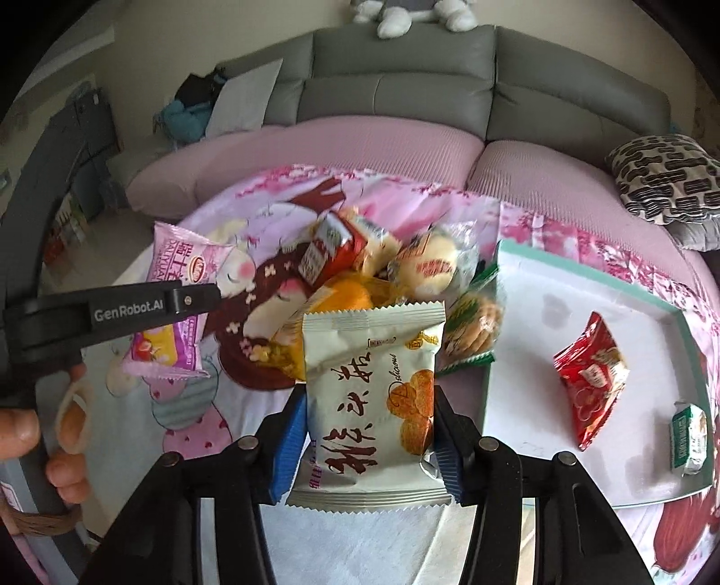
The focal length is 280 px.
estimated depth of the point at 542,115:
57.5 cm
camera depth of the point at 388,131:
64.1 cm
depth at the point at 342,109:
83.6 cm
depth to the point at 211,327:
23.6 cm
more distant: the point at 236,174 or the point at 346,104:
the point at 346,104
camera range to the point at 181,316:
10.1 cm
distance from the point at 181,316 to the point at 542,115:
104.5 cm
